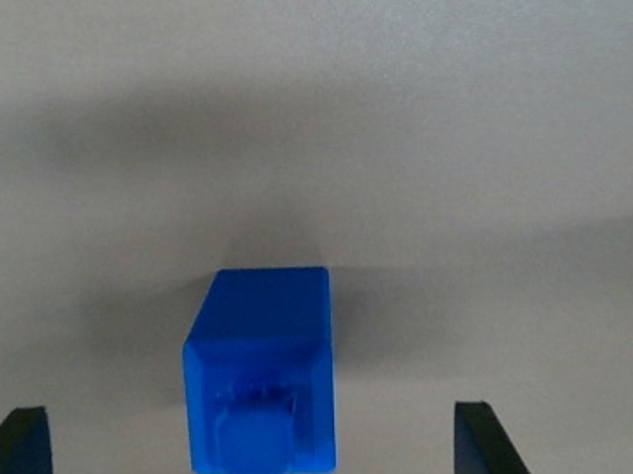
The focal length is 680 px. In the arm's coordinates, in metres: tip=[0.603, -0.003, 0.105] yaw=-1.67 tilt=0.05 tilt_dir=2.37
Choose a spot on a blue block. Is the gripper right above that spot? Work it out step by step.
Blue block: at (260, 340)
Spot straight below the gripper: (275, 315)
Error right in the picture ~ -0.004 m
Error up in the picture ~ -0.003 m
Picture right, in the arm's axes = (cos(yaw), sin(yaw)) = (cos(-1.67), sin(-1.67)) = (-0.099, -0.995)
Picture up, in the arm's axes = (-sin(yaw), cos(yaw)) = (0.995, -0.099)
Move = error right * picture right + error up * picture up = -0.004 * (-0.099, -0.995) + (-0.003) * (0.995, -0.099) = (-0.003, 0.004) m
Target = tip + move = (0.603, -0.003) + (-0.003, 0.004) = (0.600, 0.001) m
Distance to move = sqrt((-0.003)**2 + 0.004**2) = 0.005 m
Lined up (within 0.02 m)? 0.005 < 0.02, so yes
